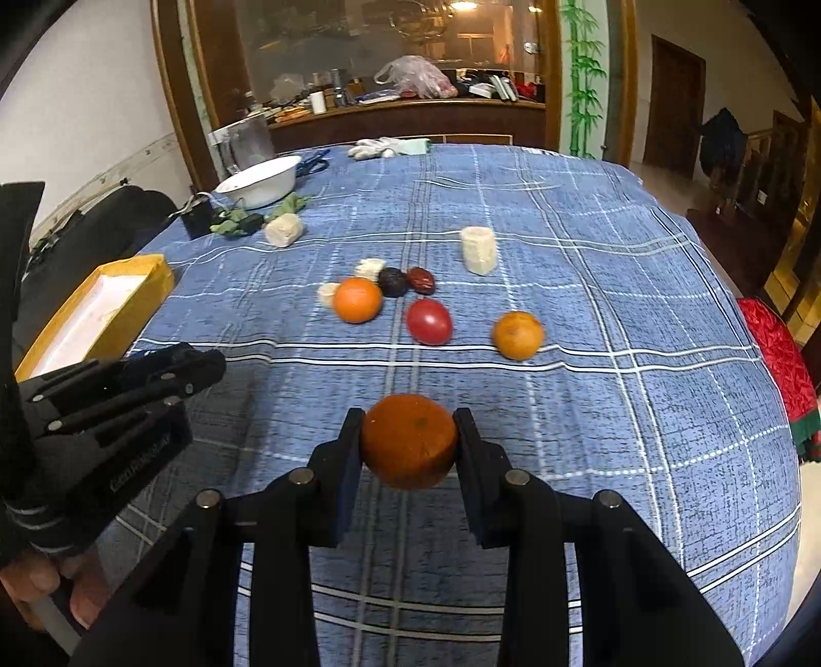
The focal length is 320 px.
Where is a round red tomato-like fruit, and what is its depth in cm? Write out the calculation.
Location: (429, 322)
Endpoints: (429, 298), (429, 344)
Span in pixels = 344 - 298 = 46 px
Physical span ≈ 2.7 cm
Depth = focal length × physical span / span in pixels = 320 × 2.7 / 46 = 18.8 cm
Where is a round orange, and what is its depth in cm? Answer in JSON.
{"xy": [517, 336], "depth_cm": 16.5}
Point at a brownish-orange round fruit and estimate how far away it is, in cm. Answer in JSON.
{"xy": [409, 434], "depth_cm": 9.5}
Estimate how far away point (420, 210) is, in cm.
32.5
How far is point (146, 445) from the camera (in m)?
0.071
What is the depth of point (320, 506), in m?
0.067
